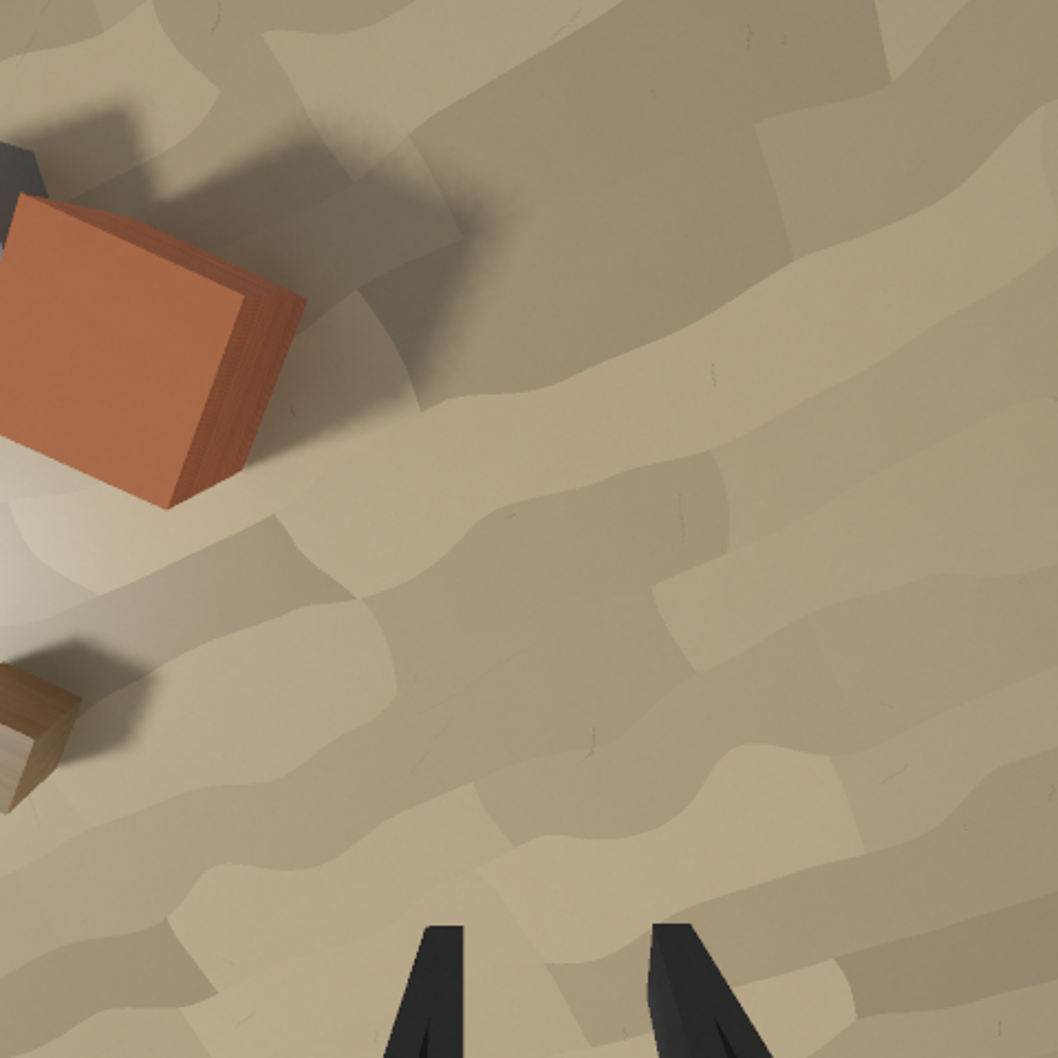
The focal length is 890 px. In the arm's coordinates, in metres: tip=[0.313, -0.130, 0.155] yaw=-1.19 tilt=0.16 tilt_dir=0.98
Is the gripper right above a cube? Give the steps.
Cube: at (126, 351)
Spot straight below the gripper: (551, 594)
Error right in the image ≈ -0.087 m
Error up in the image ≈ 0.066 m
Image right, in the arm's axes = (cos(yaw), sin(yaw)) = (cos(-1.19), sin(-1.19)) = (0.372, -0.928)
Image up, in the arm's axes = (-sin(yaw), cos(yaw)) = (0.928, 0.372)
Move = error right · image right + error up · image up = -0.087 · (0.372, -0.928) + 0.066 · (0.928, 0.372) = (0.029, 0.105) m
Target = tip + move = (0.313, -0.130) + (0.029, 0.105) = (0.342, -0.025) m
Distance to move = √(0.029² + 0.105²) = 0.109 m
Lined up (within 0.02 m)? 0.109 ≥ 0.02, so no
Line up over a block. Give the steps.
Block: at (1, 737)
Spot straight below the gripper: (551, 594)
Error right in the image ≈ -0.142 m
Error up in the image ≈ -0.034 m
Image right, in the arm's axes = (cos(yaw), sin(yaw)) = (cos(-1.19), sin(-1.19)) = (0.372, -0.928)
Image up, in the arm's axes = (-sin(yaw), cos(yaw)) = (0.928, 0.372)
Move = error right · image right + error up · image up = -0.142 · (0.372, -0.928) + (-0.034) · (0.928, 0.372) = (-0.084, 0.119) m
Target = tip + move = (0.313, -0.130) + (-0.084, 0.119) = (0.229, -0.011) m
Distance to move = √((-0.084)² + 0.119²) = 0.146 m
Lined up before moving (within 0.02 m)? 0.146 ≥ 0.02, so no
